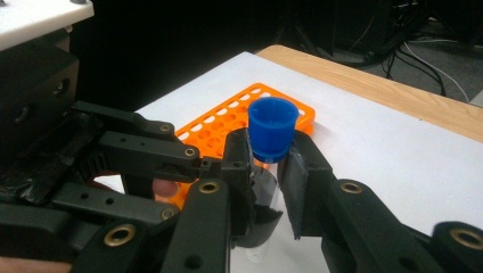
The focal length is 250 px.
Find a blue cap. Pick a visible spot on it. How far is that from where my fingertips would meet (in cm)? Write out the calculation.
Where the fingertips would meet: pixel (260, 150), depth ≈ 11.2 cm
Blue cap: pixel (272, 110), depth ≈ 7.5 cm
Forward = object depth − fingertip depth = 7.5 − 11.2 = -3.7 cm
Right of the fingertips ≈ 0.1 cm
Down from the fingertips ≈ -1.4 cm
Straight-line distance = √(forward² + right² + down²) = √((-3.7)² + 0.1² + (-1.4)²) = 4.0 cm
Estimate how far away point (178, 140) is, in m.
0.14
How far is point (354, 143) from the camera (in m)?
0.34
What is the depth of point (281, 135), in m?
0.07
